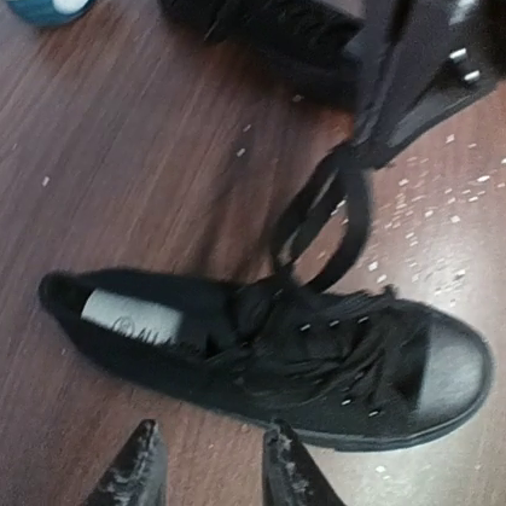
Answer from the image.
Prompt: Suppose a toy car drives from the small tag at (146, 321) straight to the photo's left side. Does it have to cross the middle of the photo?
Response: no

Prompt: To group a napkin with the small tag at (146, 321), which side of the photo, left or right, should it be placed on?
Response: left

